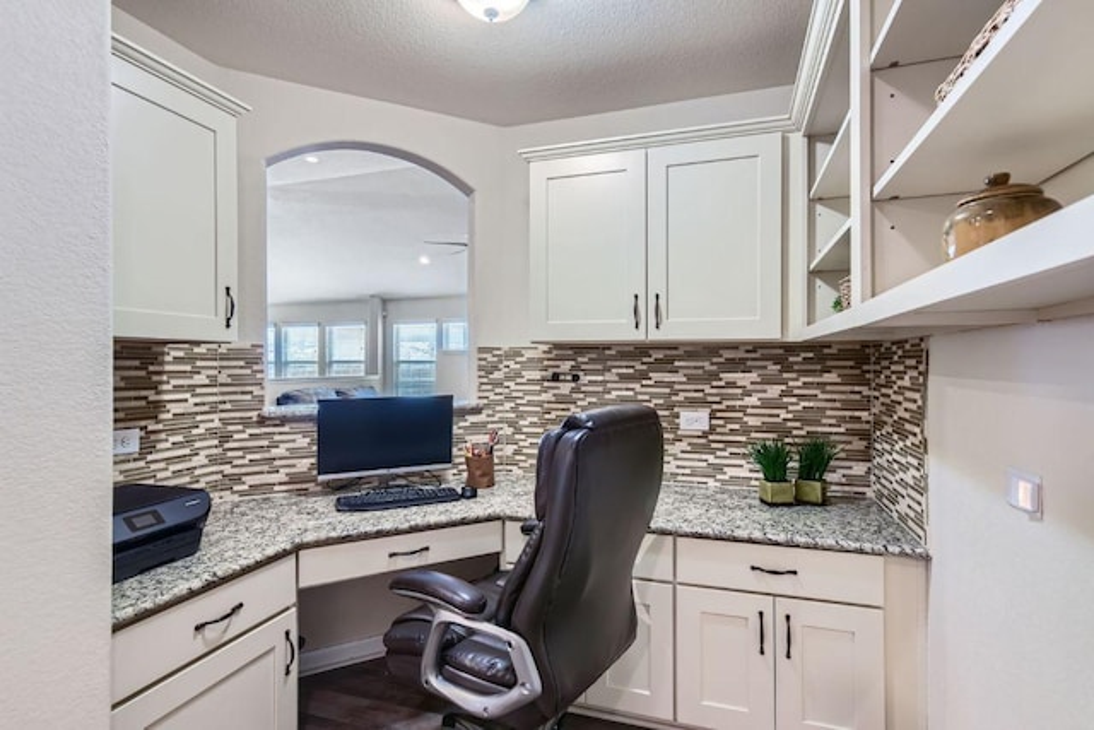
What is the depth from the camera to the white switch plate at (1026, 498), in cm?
113.4
